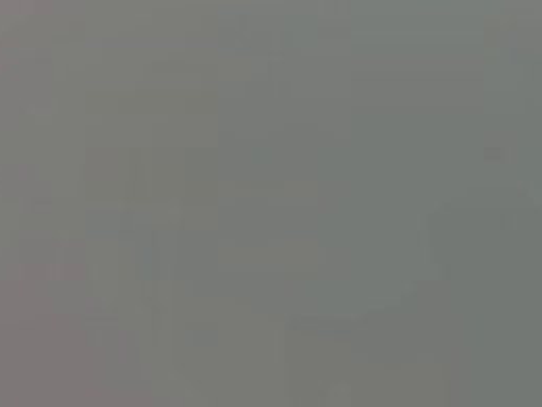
> In the actual world, the point at (474, 314) is how far from the point at (208, 362)? In cm, please. Leave out the unit.
9.6
> What's the camera depth reading for the point at (196, 258)? In cm, please. Leave out the unit.
42.2
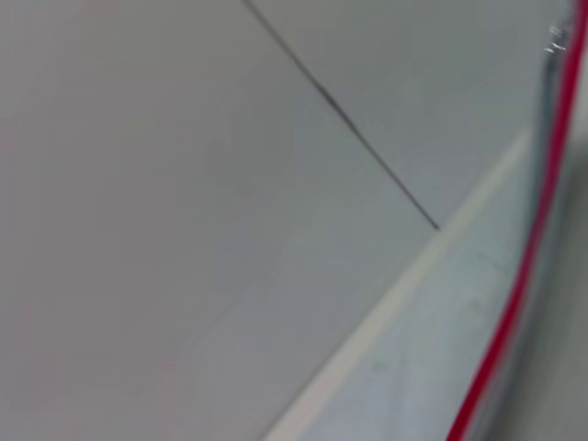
> In the actual world, the point at (390, 314) is how far from the point at (83, 250)? In cm, please. Leave out the unit.
26.5
> What's the camera depth reading for the point at (461, 54)? In cm, please. Leave out the unit.
51.7
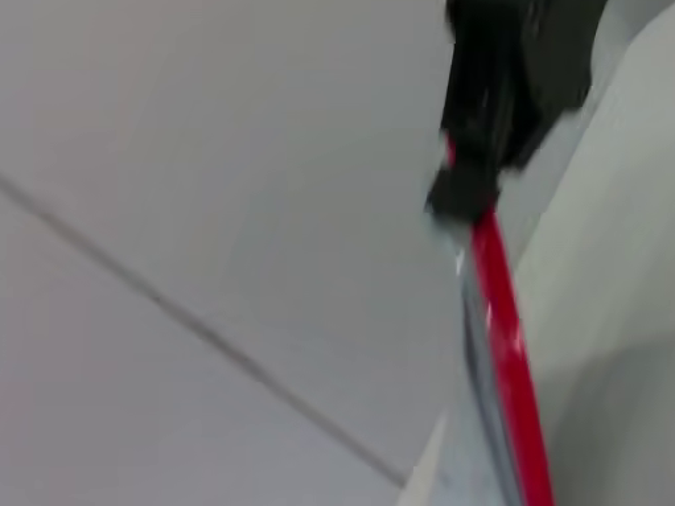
> In the actual world, the point at (190, 397) is how far from the point at (102, 437)? In cm, please. Leave out the unit.
5.1
> What's the camera depth reading for the point at (233, 341)? In cm, please. Leave out the unit.
46.5
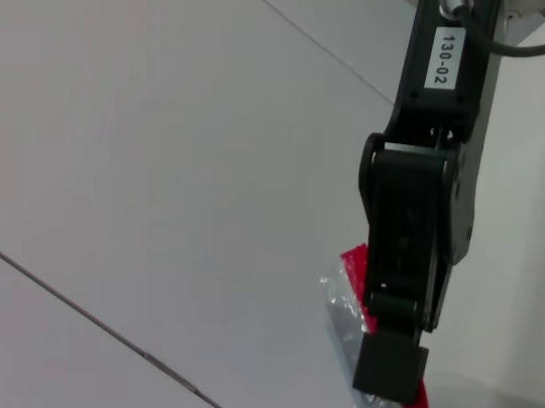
> In the actual world, the point at (331, 382) is how far from the point at (205, 30)? In cm, please. Leave out the unit.
31.3
> What's the camera depth reading for the point at (331, 382)? In cm, please. Leave out the unit.
48.9
